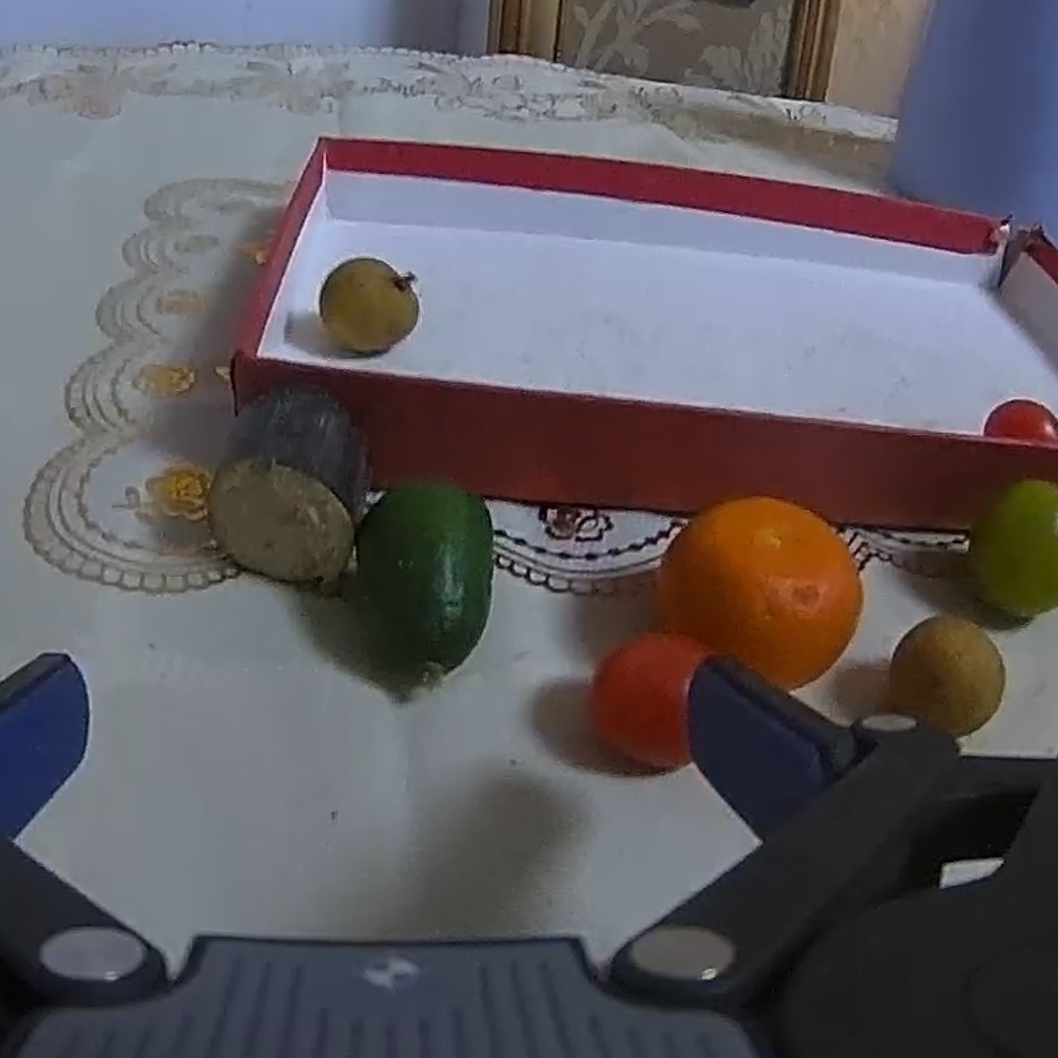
### Sliding the green tomato at pixel <1026, 546> away from the small red tomato at pixel <636, 698>? Push it left or right, as the camera sees it?
Right.

### If the robot turns its camera a little to the left, does the green tomato at pixel <1026, 546> move toward the middle of the view?
No.

